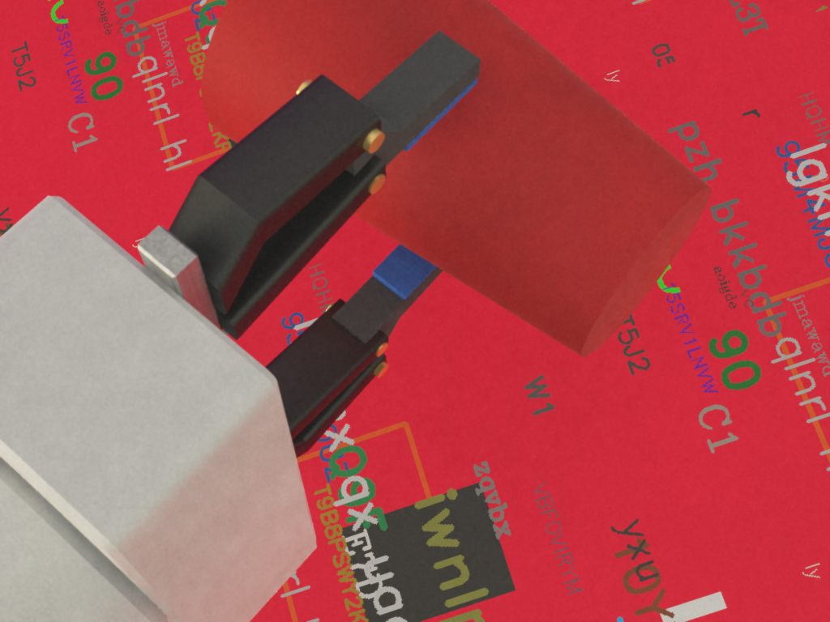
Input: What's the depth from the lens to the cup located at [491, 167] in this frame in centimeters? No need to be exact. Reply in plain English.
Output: The depth is 26 centimeters.
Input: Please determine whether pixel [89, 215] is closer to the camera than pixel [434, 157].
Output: No
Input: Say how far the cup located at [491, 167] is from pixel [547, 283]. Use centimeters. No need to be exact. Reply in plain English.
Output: 3 centimeters or so.
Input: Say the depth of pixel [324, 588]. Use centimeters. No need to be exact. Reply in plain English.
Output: The depth is 38 centimeters.
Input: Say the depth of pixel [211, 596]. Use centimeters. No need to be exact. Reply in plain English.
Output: Close to 25 centimeters.
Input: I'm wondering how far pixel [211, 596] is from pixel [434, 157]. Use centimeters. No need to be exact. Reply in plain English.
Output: About 11 centimeters, straight-line.
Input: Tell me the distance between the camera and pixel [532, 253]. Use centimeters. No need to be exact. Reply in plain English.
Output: Maybe 26 centimeters.
